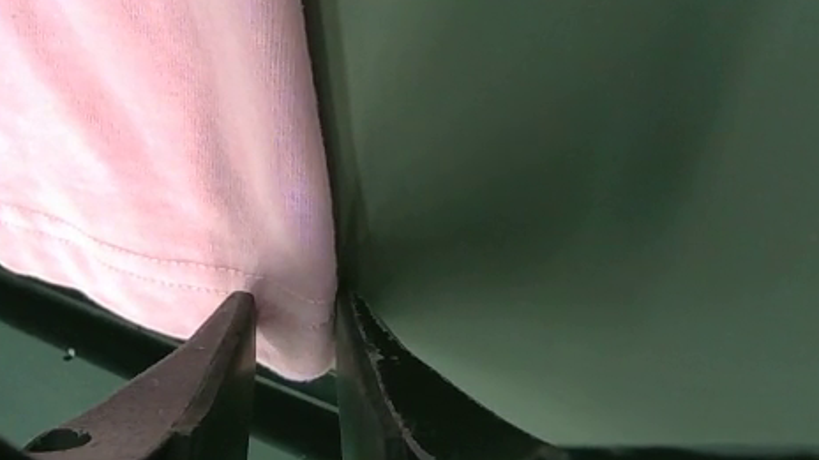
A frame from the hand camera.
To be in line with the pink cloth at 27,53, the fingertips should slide 6 cm to the left.
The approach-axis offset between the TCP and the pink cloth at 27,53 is 4 cm.
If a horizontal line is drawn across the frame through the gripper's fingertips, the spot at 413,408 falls below it.
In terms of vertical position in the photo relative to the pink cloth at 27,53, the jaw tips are further down.
